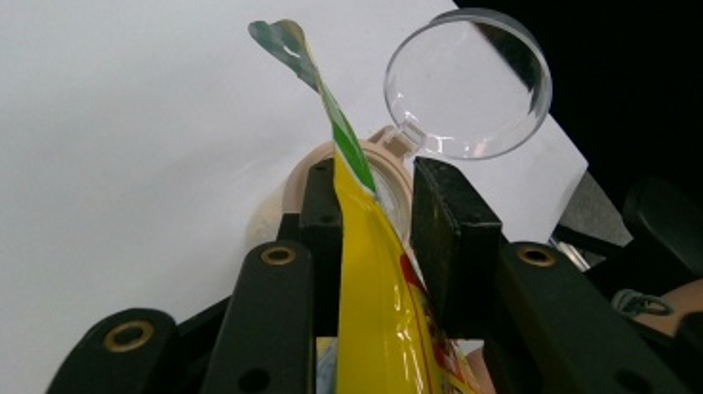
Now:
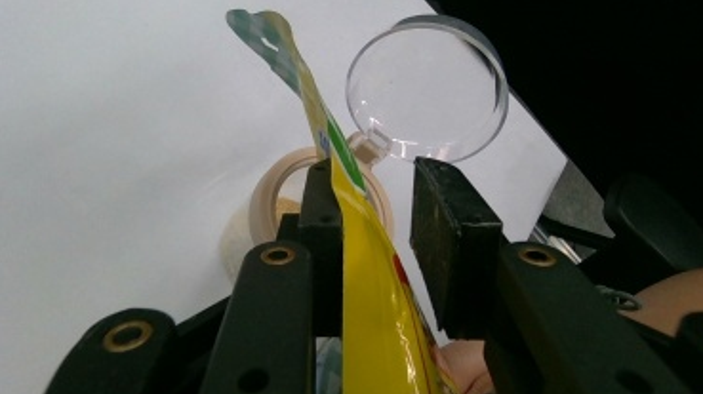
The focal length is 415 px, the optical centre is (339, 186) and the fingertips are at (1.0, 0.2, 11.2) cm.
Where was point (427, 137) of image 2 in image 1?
[464, 133]
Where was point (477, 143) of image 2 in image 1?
[515, 139]
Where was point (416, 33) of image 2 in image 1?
[459, 26]
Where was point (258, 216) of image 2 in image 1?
[290, 205]
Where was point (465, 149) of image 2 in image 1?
[503, 145]
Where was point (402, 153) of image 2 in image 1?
[439, 148]
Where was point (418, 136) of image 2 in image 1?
[454, 131]
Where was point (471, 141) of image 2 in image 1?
[509, 137]
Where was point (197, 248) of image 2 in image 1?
[223, 236]
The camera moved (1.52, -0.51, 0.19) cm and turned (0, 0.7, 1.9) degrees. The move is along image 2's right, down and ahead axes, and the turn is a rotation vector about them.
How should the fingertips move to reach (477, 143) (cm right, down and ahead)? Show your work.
In image 1: (515, 139)
Lens distortion: small
With the camera's turn undone = (515, 139) rotated by (0, -0.7, -1.9) degrees = (507, 134)
Disparity in x = 507 - 477 = 30 px
Pixels from centre = 507 - 339 = 168 px
Depth = (focal length · move right - pixels from centre · move ahead) / disparity = (415 · 1.52 - 168 · 0.19) / 30 = (630.8 - 31.92) / 30 = 598.88 / 30 = 20.0 cm
Right of the camera = (x - centre x) · depth / focal length = (477 - 339) · 20.0 / 415 = 6.7 cm
Down from the camera = (y - centre y) · depth / focal length = (143 - 186) · 20.0 / 415 = -2.1 cm
Offset = (right, down, depth) - fingertips = (6.7, -2.1, 20.0) - (1.0, 0.2, 11.2) = (5.7, -2.3, 8.8) cm
Between the fingers? no
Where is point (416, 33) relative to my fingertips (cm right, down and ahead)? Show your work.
In image 1: (459, 26)
Lens distortion: small
With the camera's turn undone = (459, 26) rotated by (0, -0.7, -1.9) degrees = (448, 23)
Disparity in x = 448 - 416 = 32 px
Pixels from centre = 448 - 339 = 109 px
Depth = (focal length · move right - pixels from centre · move ahead) / disparity = (415 · 1.52 - 109 · 0.19) / 32 = (630.8 - 20.71) / 32 = 610.09 / 32 = 19.1 cm
Right of the camera = (x - centre x) · depth / focal length = (416 - 339) · 19.1 / 415 = 3.5 cm
Down from the camera = (y - centre y) · depth / focal length = (33 - 186) · 19.1 / 415 = -7.0 cm
Offset = (right, down, depth) - fingertips = (3.5, -7.0, 19.1) - (1.0, 0.2, 11.2) = (2.5, -7.2, 7.9) cm
Between the fingers? no
